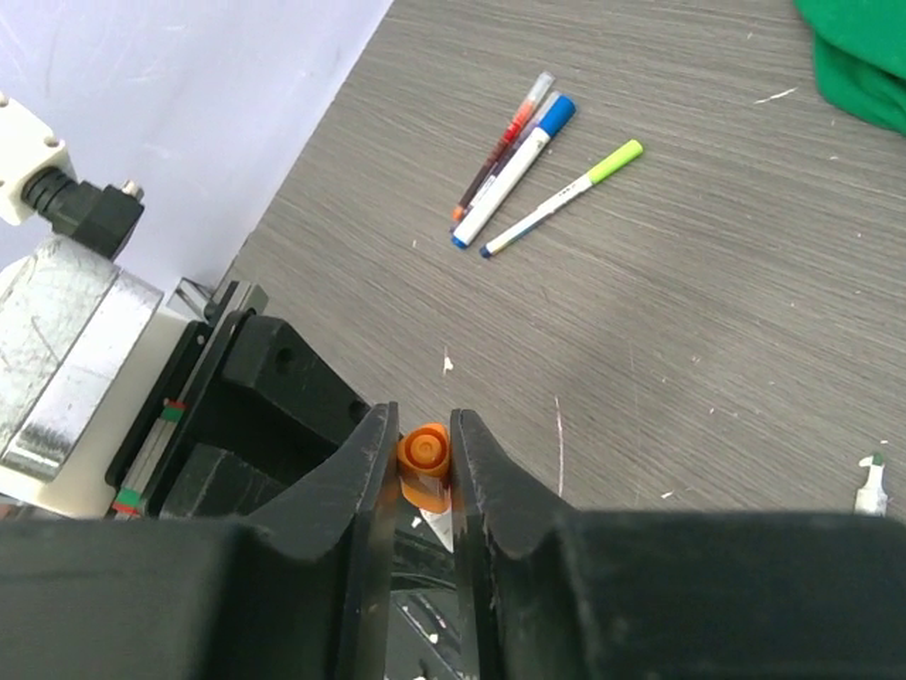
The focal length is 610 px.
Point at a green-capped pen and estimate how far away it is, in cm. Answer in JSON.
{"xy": [619, 159], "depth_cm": 44.0}
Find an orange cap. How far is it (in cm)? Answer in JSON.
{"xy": [422, 449], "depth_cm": 13.1}
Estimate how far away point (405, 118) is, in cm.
59.3
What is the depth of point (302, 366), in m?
0.172
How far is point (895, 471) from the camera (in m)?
0.312
